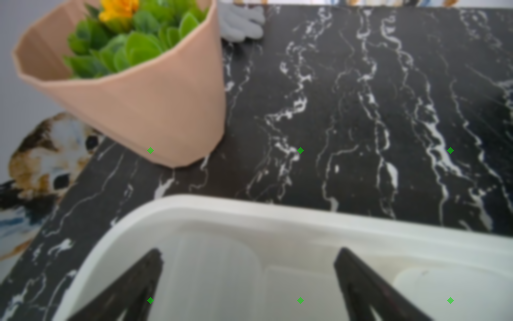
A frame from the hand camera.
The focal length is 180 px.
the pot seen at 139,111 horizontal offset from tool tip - Left 2.7 in.
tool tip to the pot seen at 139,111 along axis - 2.0 in.
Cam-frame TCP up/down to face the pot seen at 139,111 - Up.
